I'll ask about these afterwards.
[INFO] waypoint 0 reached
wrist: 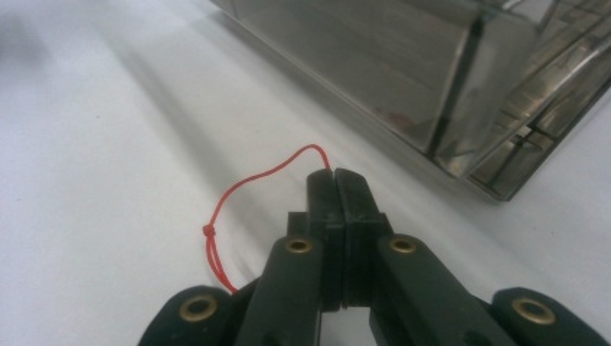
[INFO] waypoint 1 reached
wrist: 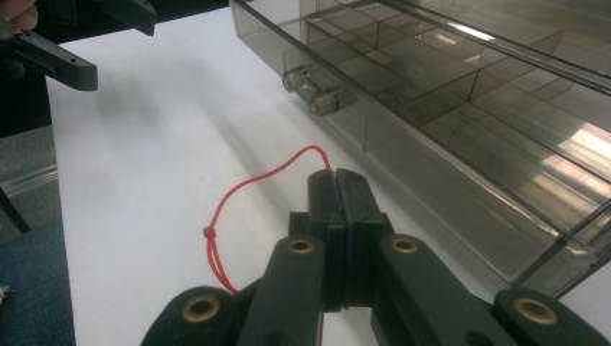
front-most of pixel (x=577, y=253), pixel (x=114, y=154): pixel (x=577, y=253)
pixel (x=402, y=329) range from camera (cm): 5.8
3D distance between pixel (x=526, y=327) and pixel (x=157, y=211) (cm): 20.8
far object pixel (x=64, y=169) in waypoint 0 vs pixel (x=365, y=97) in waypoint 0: pixel (x=64, y=169) in waypoint 0
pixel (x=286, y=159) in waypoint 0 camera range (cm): 15.5
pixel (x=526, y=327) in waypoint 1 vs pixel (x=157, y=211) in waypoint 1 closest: pixel (x=526, y=327) in waypoint 1
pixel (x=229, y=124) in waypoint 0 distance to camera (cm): 17.1
